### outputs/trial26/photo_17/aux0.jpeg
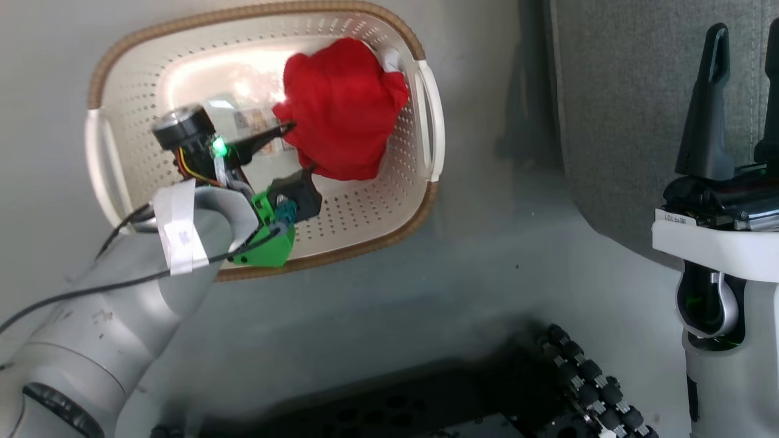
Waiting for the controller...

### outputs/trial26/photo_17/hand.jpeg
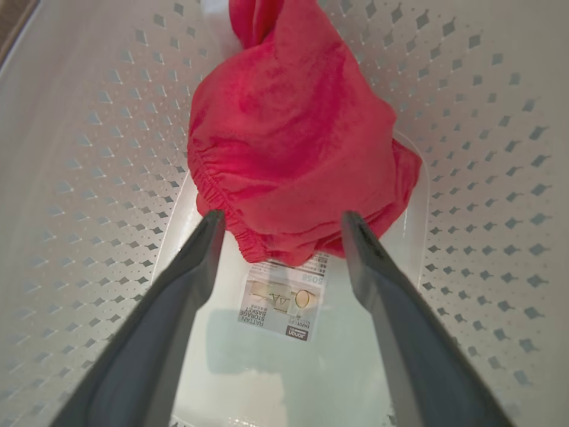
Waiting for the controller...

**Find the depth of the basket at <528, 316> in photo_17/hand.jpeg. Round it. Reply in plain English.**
Its depth is about 0.14 metres.

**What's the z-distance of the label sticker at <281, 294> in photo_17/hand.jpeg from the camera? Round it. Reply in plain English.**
0.22 metres from the camera.

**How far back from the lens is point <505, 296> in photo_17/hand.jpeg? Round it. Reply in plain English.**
About 0.15 metres from the camera.

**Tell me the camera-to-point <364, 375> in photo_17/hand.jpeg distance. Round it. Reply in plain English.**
0.21 metres or so.

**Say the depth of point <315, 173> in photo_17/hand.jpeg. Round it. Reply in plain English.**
0.14 metres.

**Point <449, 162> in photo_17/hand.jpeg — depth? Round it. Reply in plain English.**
Somewhere near 0.19 metres.

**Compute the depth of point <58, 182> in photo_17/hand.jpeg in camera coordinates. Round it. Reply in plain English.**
The depth is 0.12 metres.

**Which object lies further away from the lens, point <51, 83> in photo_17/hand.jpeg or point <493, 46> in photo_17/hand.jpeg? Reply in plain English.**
My answer is point <493, 46> in photo_17/hand.jpeg.

